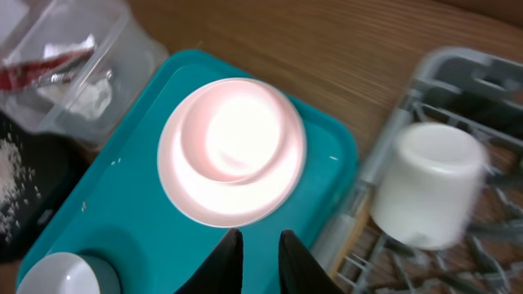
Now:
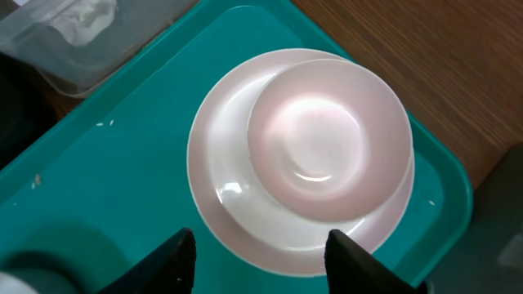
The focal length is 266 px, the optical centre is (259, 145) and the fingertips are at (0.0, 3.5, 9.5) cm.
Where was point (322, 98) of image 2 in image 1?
[225, 110]
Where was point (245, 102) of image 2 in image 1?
[180, 137]
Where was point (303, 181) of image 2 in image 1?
[237, 166]
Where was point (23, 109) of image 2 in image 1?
[70, 164]
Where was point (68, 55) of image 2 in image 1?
[90, 126]
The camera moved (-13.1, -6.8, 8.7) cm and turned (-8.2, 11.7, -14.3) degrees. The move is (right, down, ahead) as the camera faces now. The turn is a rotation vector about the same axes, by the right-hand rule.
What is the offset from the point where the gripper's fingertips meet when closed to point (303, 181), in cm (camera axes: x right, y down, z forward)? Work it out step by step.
In image 1: (237, 166)
Lens distortion: small
Without the rotation = (237, 166) rotated by (8.2, -11.7, 14.3) degrees = (181, 115)
Disparity in x = 181 − 303 = -122 px
Pixels from centre = 181 − 259 = -78 px
Depth = (focal length × move right − pixels from centre × move ahead) / disparity = (266 × (-13.1) − (-78) × 8.7) / (-122) = (-3484.6 − (-678.6)) / (-122) = -2806 / (-122) = 23.0 cm
Right of the camera = (x − centre x) × depth / focal length = (303 − 259) × 23.0 / 266 = 3.8 cm
Down from the camera = (y − centre y) × depth / focal length = (181 − 145) × 23.0 / 266 = 3.1 cm
Offset = (right, down, depth) − fingertips = (3.8, 3.1, 23.0) − (0.0, 3.5, 9.5) = (3.8, -0.4, 13.5) cm
Is that point where the fingertips would close? no
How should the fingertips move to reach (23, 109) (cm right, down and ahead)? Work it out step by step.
In image 1: (70, 164)
Lens distortion: small
Without the rotation = (70, 164) rotated by (8.2, -11.7, 14.3) degrees = (-24, 61)
Disparity in y = 61 − 109 = -48 px
Pixels from centre = 61 − 145 = -84 px
Depth = (focal length × move down − pixels from centre × move ahead) / disparity = (266 × (-6.8) − (-84) × 8.7) / (-48) = (-1808.8 − (-730.8)) / (-48) = -1078 / (-48) = 22.5 cm
Right of the camera ≈ -20.2 cm
Down from the camera ≈ -3.2 cm
Offset = (right, down, depth) − fingertips = (-20.2, -3.2, 22.5) − (0.0, 3.5, 9.5) = (-20.2, -6.7, 13.0) cm
Is that point where the fingertips would close? no
